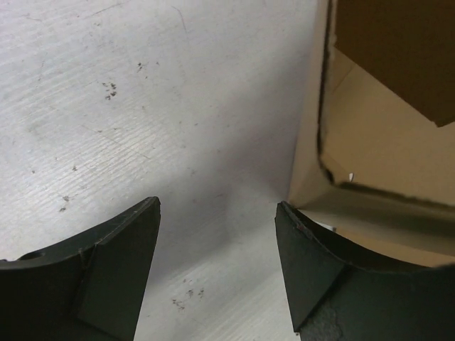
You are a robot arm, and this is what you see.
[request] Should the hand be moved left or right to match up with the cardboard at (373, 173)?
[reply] Right, judging by the image.
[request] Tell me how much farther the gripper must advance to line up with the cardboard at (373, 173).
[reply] Close to 9.5 cm.
